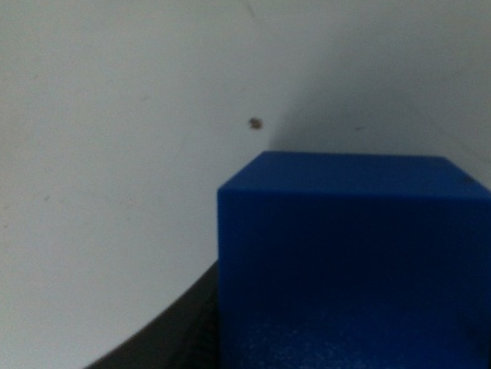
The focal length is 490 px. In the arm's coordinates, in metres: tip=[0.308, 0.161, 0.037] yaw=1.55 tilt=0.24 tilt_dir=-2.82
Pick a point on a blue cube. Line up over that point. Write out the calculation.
Blue cube: at (359, 261)
Going straight down, the gripper lands at: (348, 302)
Offset right in the image ≈ 0.002 m
Offset up in the image ≈ 0.016 m
Image right, in the arm's axes = (cos(yaw), sin(yaw)) = (cos(1.55), sin(1.55)) = (0.021, 1.000)
Image up, in the arm's axes = (-sin(yaw), cos(yaw)) = (-1.000, 0.021)
Move = offset right * image right + offset up * image up = 0.002 * (0.021, 1.000) + 0.016 * (-1.000, 0.021) = (-0.016, 0.002) m
New position = tip + move = (0.308, 0.161) + (-0.016, 0.002) = (0.292, 0.163) m
Length of the move = sqrt((-0.016)^2 + 0.002^2) = 0.016 m
Lined up already (within 0.02 m)? 0.016 < 0.02, so yes
